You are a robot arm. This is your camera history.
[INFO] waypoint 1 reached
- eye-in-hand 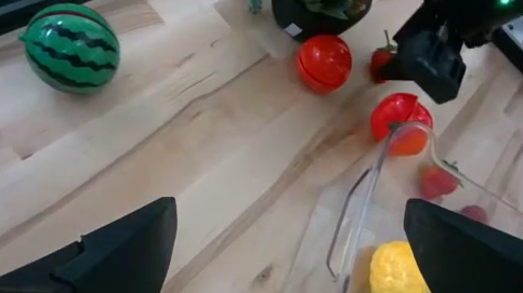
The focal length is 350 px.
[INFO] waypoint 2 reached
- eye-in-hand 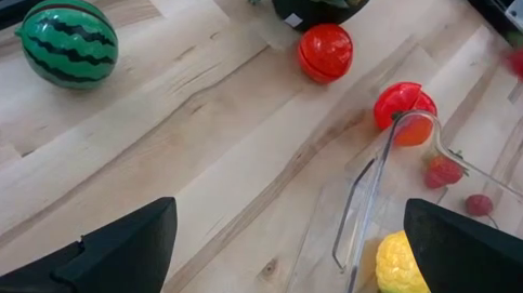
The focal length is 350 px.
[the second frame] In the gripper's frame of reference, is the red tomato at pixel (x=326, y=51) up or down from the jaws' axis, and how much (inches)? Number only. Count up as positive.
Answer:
1.3
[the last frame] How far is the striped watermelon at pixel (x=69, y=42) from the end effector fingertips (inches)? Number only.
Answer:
7.9
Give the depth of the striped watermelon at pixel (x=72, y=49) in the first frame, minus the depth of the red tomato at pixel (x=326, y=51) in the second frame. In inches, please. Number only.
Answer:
-3.6
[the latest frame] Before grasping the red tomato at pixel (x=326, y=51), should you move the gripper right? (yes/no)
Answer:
yes
